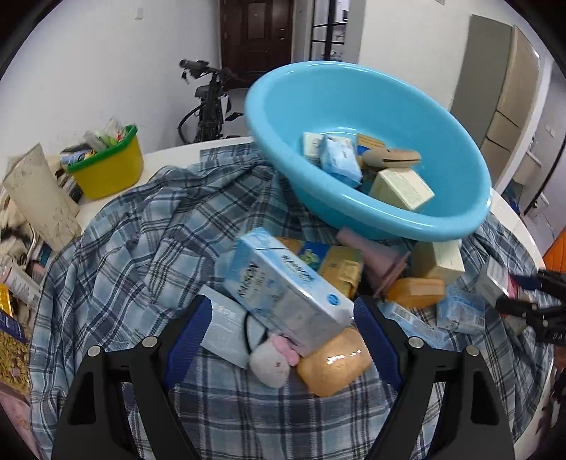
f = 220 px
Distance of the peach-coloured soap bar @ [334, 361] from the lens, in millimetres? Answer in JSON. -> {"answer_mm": 147}
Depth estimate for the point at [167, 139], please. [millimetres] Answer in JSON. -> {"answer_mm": 1190}
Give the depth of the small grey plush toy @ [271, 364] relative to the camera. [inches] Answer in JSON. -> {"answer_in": 5.2}
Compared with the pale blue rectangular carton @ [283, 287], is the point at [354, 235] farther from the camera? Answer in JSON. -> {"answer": true}
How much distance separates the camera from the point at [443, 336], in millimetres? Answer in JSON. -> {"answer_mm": 170}
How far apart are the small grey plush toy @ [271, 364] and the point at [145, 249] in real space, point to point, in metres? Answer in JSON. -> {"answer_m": 0.181}
